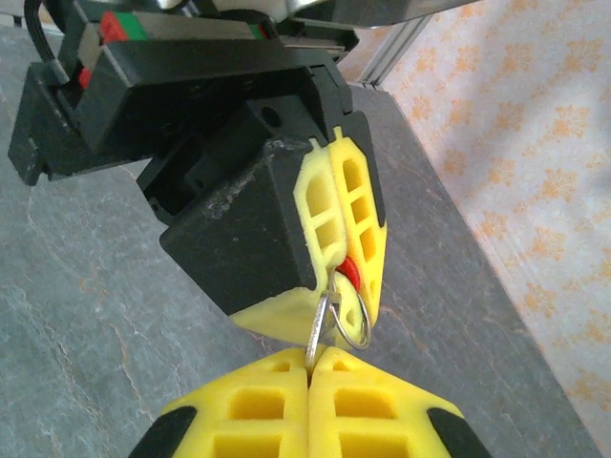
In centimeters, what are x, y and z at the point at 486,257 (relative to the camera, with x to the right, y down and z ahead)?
(31.7, 5.6, 66.5)

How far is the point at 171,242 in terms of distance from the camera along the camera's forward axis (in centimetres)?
11.5

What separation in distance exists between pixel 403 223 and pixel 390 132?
8.92 inches

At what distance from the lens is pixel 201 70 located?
0.07m

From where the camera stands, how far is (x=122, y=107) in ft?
0.22

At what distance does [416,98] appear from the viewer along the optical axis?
78.4cm

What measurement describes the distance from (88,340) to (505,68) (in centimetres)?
71.4

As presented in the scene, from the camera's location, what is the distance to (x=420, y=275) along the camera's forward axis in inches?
22.01

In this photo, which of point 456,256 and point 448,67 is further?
point 448,67

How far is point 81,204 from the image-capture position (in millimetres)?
379

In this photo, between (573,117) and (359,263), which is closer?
(359,263)

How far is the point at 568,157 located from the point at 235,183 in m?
0.64

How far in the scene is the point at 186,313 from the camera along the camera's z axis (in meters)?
0.37

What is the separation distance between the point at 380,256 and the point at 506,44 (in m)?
0.67

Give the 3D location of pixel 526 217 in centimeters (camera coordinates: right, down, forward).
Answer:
(36.1, -1.5, 61.7)

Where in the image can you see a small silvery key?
[317, 322]

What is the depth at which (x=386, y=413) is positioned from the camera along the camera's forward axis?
0.07 metres

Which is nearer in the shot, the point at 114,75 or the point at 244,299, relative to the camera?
the point at 114,75
